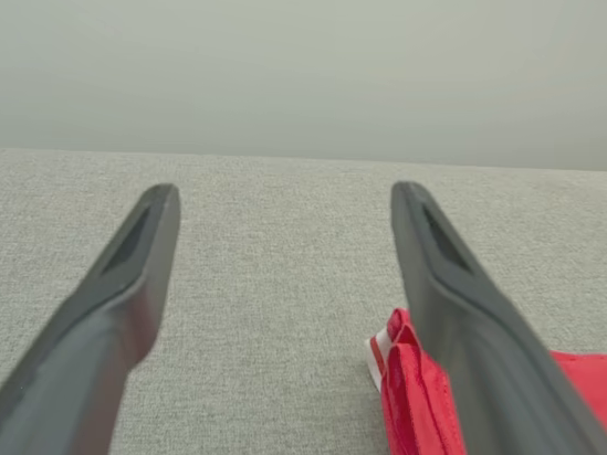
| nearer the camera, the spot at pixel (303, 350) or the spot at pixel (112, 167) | The spot at pixel (303, 350) |
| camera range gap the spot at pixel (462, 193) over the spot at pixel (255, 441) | 222mm |
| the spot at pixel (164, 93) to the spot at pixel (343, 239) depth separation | 293mm |
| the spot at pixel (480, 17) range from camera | 652mm |
